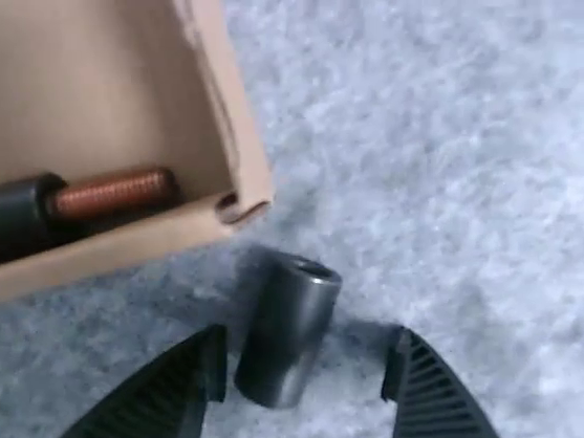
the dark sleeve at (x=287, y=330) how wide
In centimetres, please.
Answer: 1.8 centimetres.
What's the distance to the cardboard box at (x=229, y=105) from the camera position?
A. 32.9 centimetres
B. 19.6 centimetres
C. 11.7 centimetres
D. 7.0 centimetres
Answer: D
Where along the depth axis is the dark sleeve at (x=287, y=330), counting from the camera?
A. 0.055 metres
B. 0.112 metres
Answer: B
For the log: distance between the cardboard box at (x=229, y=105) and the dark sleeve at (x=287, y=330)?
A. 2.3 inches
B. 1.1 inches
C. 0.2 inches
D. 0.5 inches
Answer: A
